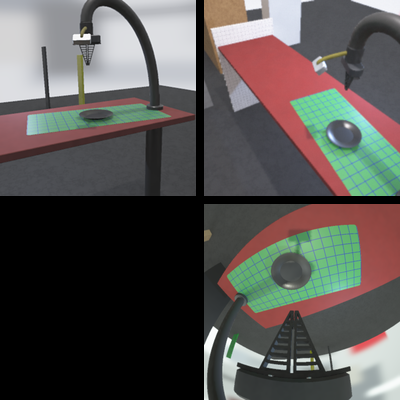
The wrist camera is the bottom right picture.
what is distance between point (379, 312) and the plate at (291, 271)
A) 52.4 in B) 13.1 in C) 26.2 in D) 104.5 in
D
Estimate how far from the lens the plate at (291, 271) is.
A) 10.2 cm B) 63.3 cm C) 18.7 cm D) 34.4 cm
D
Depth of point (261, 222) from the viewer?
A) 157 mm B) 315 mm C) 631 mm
C
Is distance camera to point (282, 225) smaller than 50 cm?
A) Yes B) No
A
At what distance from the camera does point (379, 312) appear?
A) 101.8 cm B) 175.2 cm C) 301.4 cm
B
